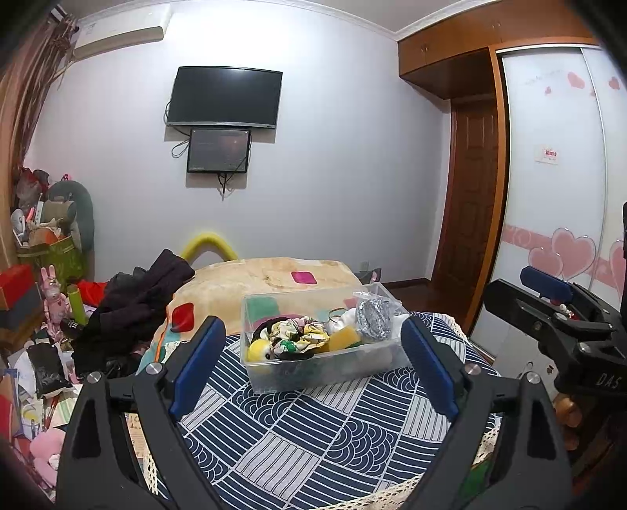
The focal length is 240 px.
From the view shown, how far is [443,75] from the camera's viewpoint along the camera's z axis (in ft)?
4.505

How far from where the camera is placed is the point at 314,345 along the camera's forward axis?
276 mm

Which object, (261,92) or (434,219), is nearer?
(261,92)

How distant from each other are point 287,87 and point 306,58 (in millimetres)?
307

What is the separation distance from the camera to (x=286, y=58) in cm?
129.4

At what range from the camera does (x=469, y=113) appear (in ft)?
5.381

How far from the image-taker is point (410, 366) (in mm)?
333

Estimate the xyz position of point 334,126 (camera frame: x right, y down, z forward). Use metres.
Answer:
(0.143, -0.923, 1.584)

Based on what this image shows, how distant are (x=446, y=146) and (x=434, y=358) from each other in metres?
2.537

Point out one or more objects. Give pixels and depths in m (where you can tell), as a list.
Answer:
- beige blanket (255,279): 0.790 m
- yellow sponge (345,337): 0.300 m
- floral scrunchie (299,334): 0.307 m
- bagged grey scrubber (375,315): 0.321 m
- blue-and-white patterned cloth (314,443): 0.216 m
- clear plastic bin (314,373)

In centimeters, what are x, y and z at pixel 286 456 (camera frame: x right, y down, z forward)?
(-3.1, 22.6, 19.8)

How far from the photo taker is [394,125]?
1749 mm

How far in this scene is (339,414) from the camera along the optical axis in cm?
25.9

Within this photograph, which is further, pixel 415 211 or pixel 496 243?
pixel 415 211

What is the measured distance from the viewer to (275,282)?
82.9cm

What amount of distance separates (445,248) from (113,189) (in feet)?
9.255

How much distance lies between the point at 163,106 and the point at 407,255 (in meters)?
2.374

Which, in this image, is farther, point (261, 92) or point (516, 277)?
point (261, 92)
